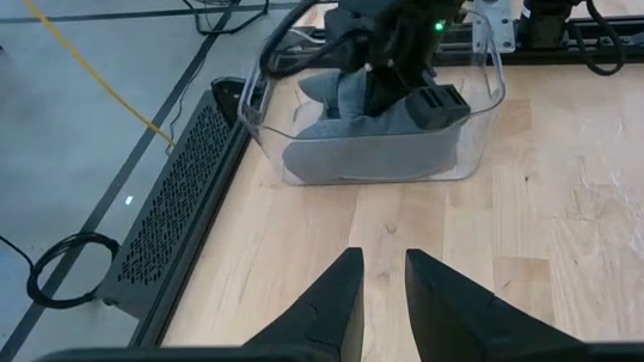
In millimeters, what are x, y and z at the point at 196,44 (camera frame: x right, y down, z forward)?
(-777, -847, 2468)

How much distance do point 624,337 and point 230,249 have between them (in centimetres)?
37.0

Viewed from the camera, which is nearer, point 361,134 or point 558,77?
point 361,134

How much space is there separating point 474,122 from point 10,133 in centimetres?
278.1

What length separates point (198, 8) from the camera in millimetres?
2693

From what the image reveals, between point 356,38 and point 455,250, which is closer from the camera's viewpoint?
point 356,38

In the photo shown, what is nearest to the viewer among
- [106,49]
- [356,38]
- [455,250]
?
[356,38]

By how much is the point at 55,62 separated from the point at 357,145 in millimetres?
3095

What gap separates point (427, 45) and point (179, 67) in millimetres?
2285

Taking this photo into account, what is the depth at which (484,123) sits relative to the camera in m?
0.376

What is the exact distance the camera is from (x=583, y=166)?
1.279 ft

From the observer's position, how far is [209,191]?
0.455 m

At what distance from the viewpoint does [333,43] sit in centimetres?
32.8

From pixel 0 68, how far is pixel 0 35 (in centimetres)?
56.1

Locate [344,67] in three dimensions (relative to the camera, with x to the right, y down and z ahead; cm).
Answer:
(2.0, -9.9, 33.9)

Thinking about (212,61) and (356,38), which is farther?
(212,61)

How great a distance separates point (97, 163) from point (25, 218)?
0.391 m

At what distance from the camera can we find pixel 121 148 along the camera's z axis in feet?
6.628

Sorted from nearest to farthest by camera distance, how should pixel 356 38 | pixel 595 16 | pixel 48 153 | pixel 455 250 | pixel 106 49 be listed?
pixel 356 38 < pixel 455 250 < pixel 595 16 < pixel 48 153 < pixel 106 49

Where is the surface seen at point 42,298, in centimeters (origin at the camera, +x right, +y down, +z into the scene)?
(-93.2, 39.2, 131.7)

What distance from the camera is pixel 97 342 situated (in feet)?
4.461

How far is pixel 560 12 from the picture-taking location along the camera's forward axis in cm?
45.4

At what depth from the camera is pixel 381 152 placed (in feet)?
1.275
